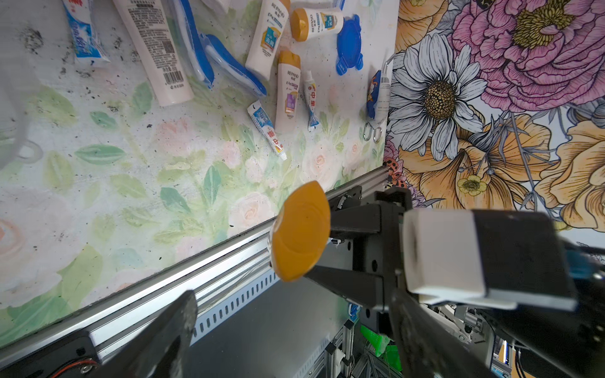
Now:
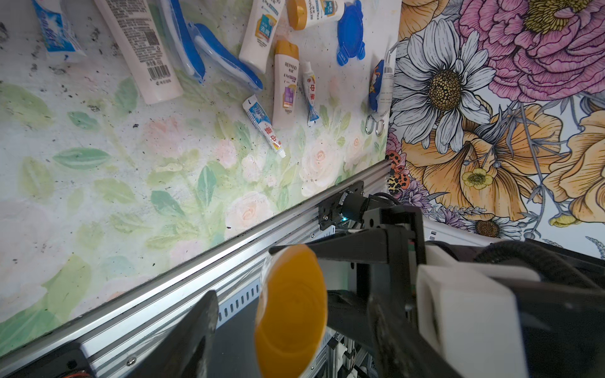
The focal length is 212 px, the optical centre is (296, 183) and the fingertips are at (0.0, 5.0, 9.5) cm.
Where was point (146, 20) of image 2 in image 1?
[164, 31]
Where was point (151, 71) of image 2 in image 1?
[166, 76]
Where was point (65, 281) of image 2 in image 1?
[78, 269]
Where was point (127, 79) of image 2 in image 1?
[143, 83]
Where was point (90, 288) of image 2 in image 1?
[101, 278]
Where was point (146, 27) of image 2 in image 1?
[163, 37]
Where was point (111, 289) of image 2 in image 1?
[119, 279]
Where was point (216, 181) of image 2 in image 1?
[221, 180]
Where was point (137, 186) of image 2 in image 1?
[148, 183]
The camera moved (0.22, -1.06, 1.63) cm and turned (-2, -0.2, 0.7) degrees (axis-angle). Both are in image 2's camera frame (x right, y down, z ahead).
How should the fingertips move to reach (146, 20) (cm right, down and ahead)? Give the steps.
Same point in image 1: (164, 31)
Lens distortion: small
Without the rotation = (164, 31) rotated by (2, 0.2, -0.7) degrees = (160, 22)
Shift in x = 160 - 146 = 14 px
Pixels from centre = 160 - 296 = -136 px
Depth = (focal length * move right - pixels from centre * move ahead) / shift = (212 * 0.22 - (-136) * 1.63) / 14 = (46.64 - (-221.68)) / 14 = 268.32 / 14 = 19.2 cm
Right of the camera: about -13.6 cm
Down from the camera: about -13.8 cm
Offset = (right, down, depth) - fingertips = (-13.6, -13.8, 19.2) - (0.0, 5.0, 9.5) = (-13.6, -18.8, 9.7) cm
Would closing now pinch that exact spot? no
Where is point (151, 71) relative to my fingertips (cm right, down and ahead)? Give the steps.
Same point in image 1: (166, 76)
Lens distortion: small, but non-square pixels can throw off triangulation
Depth: about 20.1 cm
Right of the camera: about -13.7 cm
Down from the camera: about -9.9 cm
Offset = (right, down, depth) - fingertips = (-13.7, -9.9, 20.1) - (0.0, 5.0, 9.5) = (-13.7, -14.9, 10.6) cm
Would closing now pinch that exact spot? no
